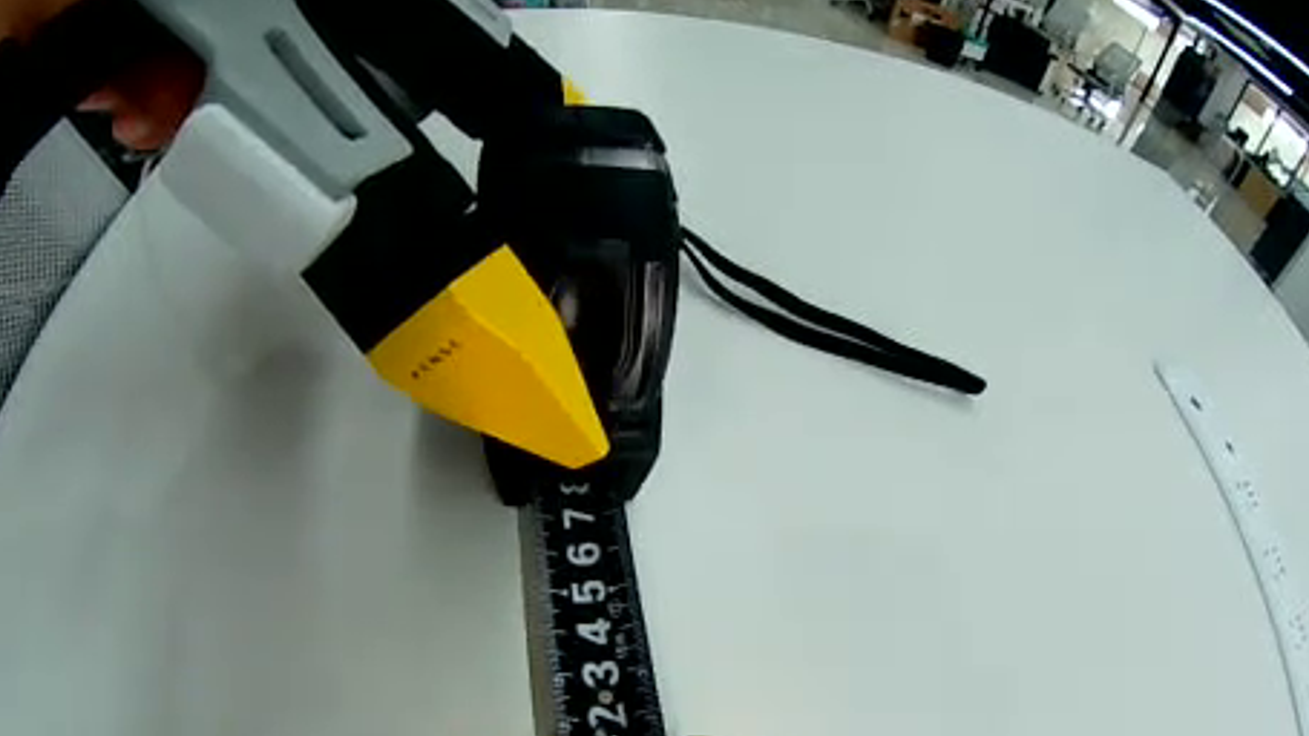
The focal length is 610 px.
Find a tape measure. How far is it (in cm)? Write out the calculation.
Position in the image: (591, 639)
Endpoints: (540, 657), (644, 636)
Size in pixels = sqrt((644 - 540)^2 + (657 - 636)^2) = 106 px
True size ≈ 2.3 cm
Distance from the camera = focal length * true size / size in pixels = 610 * 2.3 / 106 = 13.2 cm
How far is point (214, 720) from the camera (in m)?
0.115
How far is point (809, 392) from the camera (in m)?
0.193
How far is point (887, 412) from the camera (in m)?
0.193
